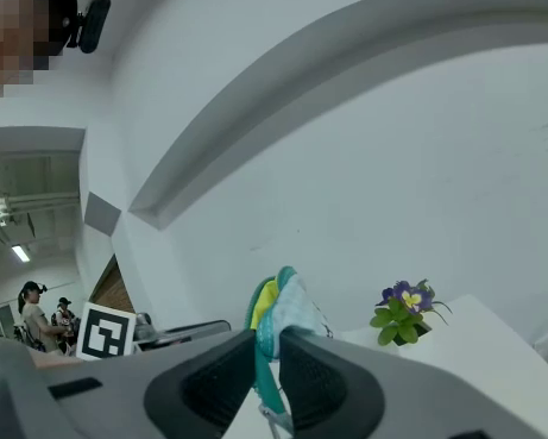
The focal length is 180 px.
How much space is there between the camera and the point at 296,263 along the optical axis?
554 mm

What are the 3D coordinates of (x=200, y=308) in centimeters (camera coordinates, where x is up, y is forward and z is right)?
(-45.7, 81.6, -38.3)

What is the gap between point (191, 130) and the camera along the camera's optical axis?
0.54m

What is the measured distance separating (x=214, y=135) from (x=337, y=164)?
0.44 metres

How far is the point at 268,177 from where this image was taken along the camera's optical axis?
1.896 ft

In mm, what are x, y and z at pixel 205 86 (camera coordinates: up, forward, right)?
(412, 470, -204)

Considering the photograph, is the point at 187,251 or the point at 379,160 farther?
the point at 187,251

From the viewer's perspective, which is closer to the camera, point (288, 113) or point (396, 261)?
point (396, 261)

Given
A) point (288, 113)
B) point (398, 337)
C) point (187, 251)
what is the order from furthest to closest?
point (187, 251) → point (288, 113) → point (398, 337)

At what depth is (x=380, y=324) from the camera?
0.725 feet

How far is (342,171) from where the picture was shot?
47.3cm

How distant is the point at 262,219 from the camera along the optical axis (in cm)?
60.0

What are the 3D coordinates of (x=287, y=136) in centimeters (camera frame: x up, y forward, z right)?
(25.8, 53.7, 4.1)

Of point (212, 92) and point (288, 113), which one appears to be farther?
point (288, 113)

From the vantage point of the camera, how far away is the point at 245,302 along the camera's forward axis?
0.66 metres

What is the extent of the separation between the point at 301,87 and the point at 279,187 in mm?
325

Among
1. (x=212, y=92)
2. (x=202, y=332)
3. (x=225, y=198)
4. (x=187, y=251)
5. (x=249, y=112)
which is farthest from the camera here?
(x=187, y=251)

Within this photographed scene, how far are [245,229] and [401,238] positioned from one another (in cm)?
48.7

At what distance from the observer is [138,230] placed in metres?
0.82

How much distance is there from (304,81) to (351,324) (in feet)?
2.50

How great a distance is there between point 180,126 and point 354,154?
546mm

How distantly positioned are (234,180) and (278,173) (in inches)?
6.93

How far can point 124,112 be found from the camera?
78.5cm
